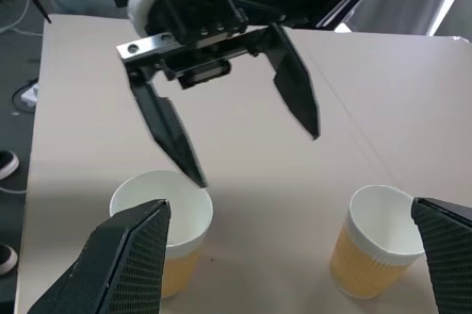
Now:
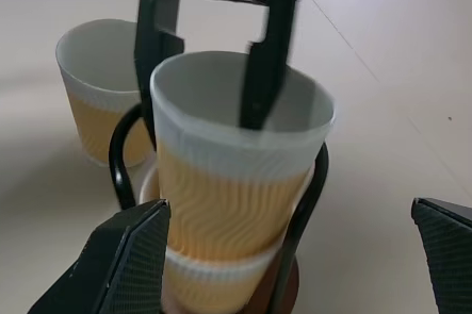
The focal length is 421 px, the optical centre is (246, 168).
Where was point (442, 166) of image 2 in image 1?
out of view
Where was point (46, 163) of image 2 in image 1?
hidden
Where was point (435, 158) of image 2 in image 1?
out of view
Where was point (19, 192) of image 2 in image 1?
hidden
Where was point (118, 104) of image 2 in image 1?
hidden
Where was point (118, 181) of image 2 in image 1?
out of view
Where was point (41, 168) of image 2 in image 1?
hidden
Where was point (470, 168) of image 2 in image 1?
out of view
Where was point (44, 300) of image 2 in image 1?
on the gripper
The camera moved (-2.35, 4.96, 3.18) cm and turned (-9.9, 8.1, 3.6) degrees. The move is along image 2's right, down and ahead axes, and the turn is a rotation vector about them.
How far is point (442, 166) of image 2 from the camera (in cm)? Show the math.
In image 1: out of view, so can't triangulate
Depth by eye ≈ 40.3 cm
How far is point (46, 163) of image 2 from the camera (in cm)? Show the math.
In image 1: hidden, so can't triangulate
Depth by eye ≈ 30.2 cm
